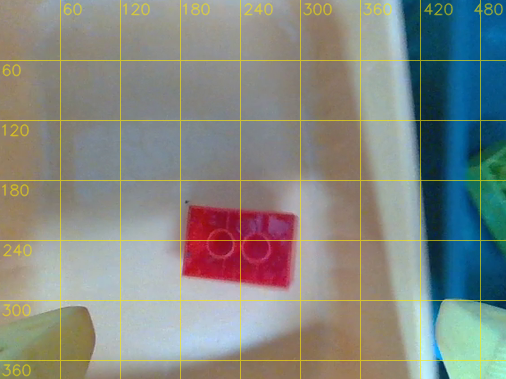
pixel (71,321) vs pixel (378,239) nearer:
pixel (71,321)
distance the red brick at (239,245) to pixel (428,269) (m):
0.08
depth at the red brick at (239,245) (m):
0.15
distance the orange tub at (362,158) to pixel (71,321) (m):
0.12
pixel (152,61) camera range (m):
0.17
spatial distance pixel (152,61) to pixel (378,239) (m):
0.13
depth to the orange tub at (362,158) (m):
0.15
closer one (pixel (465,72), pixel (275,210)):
pixel (465,72)
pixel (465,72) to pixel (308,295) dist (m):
0.12
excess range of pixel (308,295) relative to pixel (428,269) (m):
0.04
